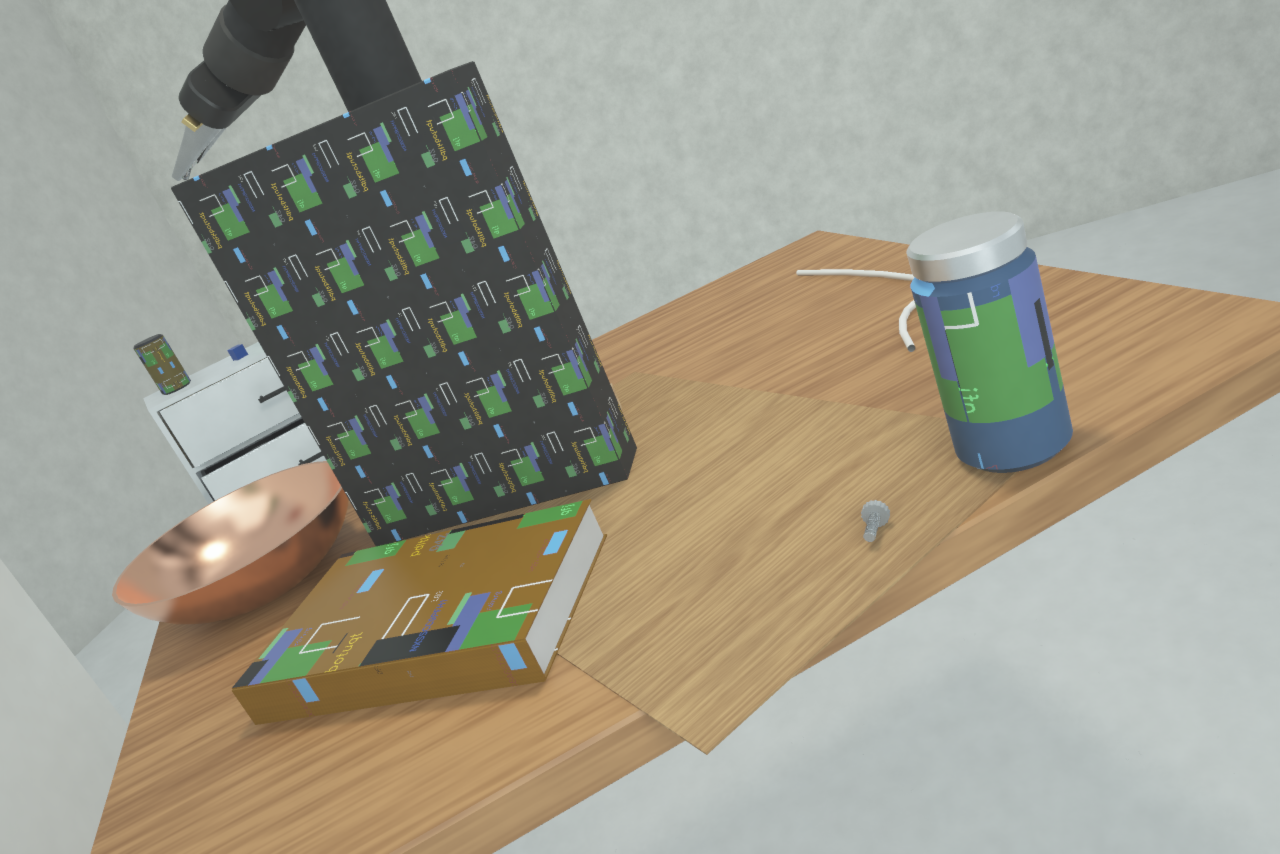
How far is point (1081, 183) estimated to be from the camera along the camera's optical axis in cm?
311.0

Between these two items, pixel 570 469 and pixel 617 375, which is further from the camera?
pixel 617 375

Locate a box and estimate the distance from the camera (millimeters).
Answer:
[416, 310], 616 millimeters

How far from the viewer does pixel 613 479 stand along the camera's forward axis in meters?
0.654

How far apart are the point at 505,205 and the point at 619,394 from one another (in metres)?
0.262

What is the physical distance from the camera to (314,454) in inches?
83.72

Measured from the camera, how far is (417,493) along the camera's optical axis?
0.681 m

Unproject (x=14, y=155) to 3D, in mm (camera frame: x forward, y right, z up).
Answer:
(3295, -2186, 949)

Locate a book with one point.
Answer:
[429, 618]

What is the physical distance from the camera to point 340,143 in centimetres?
57.3

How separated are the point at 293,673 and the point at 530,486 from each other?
0.205m

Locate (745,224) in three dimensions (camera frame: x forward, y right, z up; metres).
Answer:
(3.401, 0.381, 0.730)

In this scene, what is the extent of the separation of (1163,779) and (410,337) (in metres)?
1.212

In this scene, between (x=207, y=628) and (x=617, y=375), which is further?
(x=617, y=375)

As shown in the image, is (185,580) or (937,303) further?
(185,580)

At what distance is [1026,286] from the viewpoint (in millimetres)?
449

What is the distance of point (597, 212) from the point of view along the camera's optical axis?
349.2 centimetres

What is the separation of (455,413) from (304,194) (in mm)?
170

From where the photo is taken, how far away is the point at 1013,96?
3030 mm
